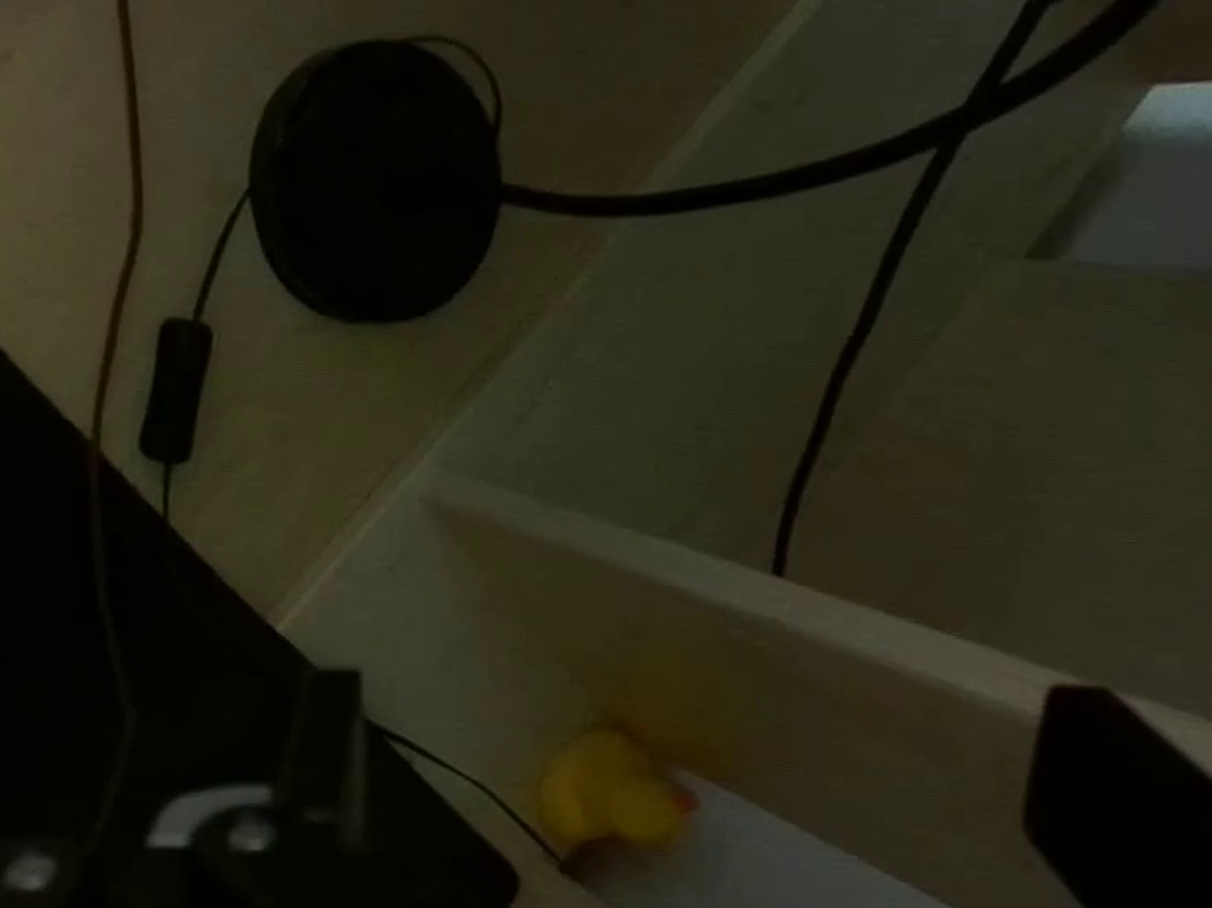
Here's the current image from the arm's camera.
For the yellow duck, the width is 71 millimetres.
The yellow duck sits 670 millimetres from the camera.
When the small black inline switch and the shelf divider are compared by distance to the camera, the closer is the shelf divider.
